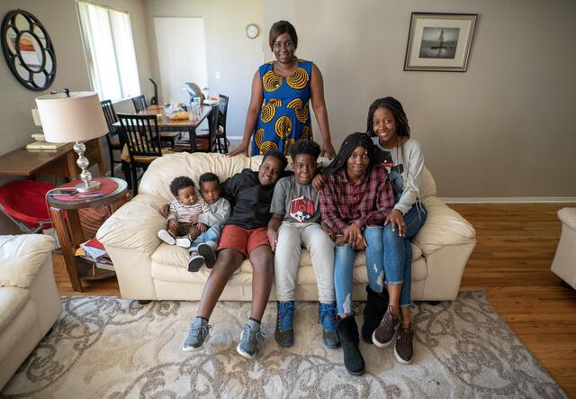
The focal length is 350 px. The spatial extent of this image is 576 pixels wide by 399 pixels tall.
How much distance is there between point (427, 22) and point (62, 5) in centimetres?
357

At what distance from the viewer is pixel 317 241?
186 cm

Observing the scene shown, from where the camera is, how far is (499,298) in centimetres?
219

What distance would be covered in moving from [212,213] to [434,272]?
1353 millimetres

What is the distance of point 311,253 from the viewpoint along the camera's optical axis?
6.12ft

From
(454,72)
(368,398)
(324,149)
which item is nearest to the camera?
(368,398)

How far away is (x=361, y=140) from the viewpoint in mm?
1902

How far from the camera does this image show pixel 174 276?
1.93 meters

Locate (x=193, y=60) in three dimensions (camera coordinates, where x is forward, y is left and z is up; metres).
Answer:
(5.87, 1.60, 2.35)

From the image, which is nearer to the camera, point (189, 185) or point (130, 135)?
point (189, 185)

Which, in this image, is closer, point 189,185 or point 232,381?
point 232,381

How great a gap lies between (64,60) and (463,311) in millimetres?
4248

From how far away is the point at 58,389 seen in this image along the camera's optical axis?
60.3 inches

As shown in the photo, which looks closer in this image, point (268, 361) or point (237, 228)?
point (268, 361)

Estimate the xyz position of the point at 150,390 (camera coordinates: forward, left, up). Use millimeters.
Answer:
(1534, 609, -846)

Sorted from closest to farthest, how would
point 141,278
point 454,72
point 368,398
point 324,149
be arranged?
point 368,398, point 141,278, point 324,149, point 454,72

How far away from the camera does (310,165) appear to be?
6.44 feet

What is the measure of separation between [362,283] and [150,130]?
2.56m

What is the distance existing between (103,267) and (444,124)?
309 cm

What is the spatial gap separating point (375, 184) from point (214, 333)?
1205 mm

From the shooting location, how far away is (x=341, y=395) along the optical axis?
4.99ft

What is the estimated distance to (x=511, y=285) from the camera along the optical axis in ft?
7.66

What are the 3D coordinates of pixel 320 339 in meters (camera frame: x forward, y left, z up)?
(1.82, -0.17, -0.73)
